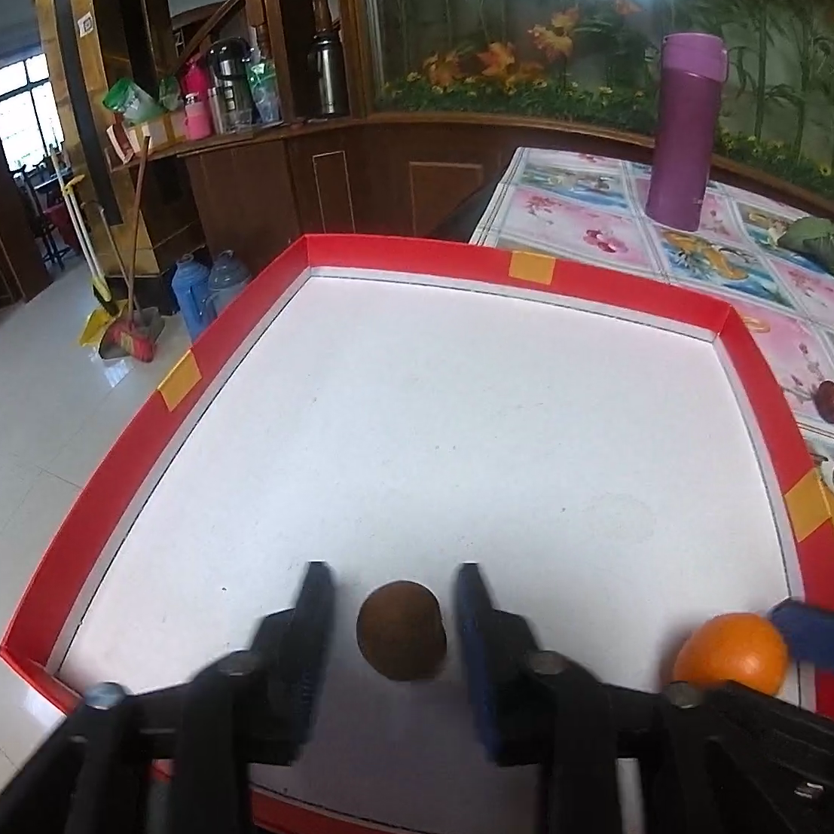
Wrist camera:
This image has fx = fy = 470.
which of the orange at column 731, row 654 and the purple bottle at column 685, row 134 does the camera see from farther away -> the purple bottle
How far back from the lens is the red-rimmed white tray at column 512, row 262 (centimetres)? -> ~23.7 centimetres
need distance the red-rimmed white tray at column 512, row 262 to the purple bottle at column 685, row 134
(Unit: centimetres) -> ~30.8 centimetres
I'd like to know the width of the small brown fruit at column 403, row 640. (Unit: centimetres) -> ~2.3 centimetres
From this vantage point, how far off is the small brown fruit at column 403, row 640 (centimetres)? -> ~11.0 centimetres
